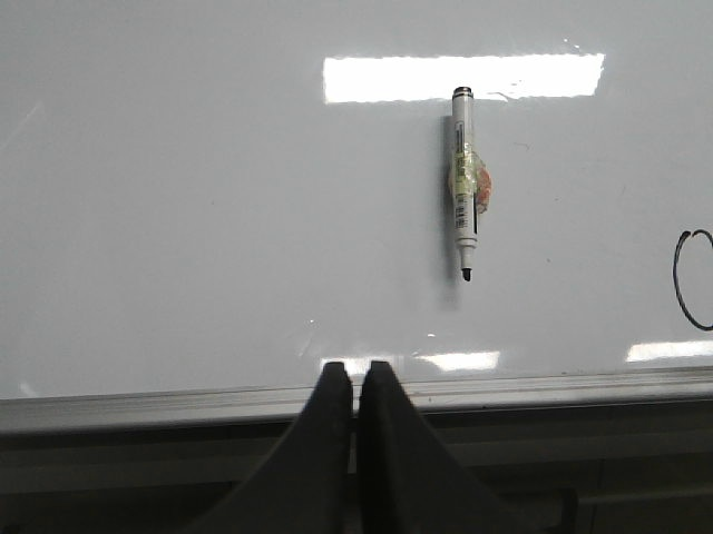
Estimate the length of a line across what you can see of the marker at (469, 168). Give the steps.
Actual span ~ 13.2 cm
Edges: (469, 88), (469, 280)
Apparent span = 280 - 88 = 192 px
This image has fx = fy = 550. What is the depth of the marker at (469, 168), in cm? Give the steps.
Depth = focal length * actual span / apparent span = 550 * 13.2 / 192 = 37.8 cm
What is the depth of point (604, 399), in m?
0.35
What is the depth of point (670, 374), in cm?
36.1
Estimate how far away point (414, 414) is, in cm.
8.8
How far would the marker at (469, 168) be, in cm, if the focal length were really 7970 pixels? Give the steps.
Depth = focal length * actual span / apparent span = 7970 * 13.2 / 192 = 547.9 cm
